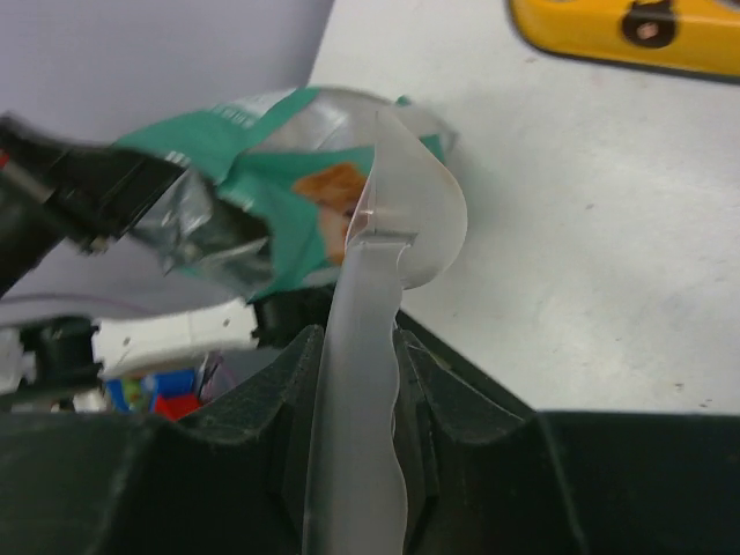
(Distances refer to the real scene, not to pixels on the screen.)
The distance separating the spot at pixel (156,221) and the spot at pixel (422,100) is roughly 41.9 centimetres.
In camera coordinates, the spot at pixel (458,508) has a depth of 5.8 centimetres.
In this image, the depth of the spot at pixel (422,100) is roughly 62.0 centimetres.
